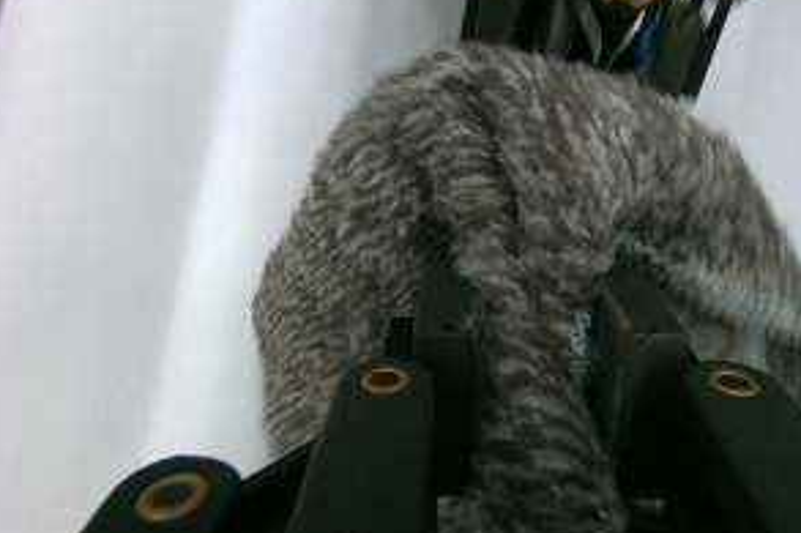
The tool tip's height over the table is 7 centimeters.
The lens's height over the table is 18 centimeters.
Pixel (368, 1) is 0 centimeters above the table.
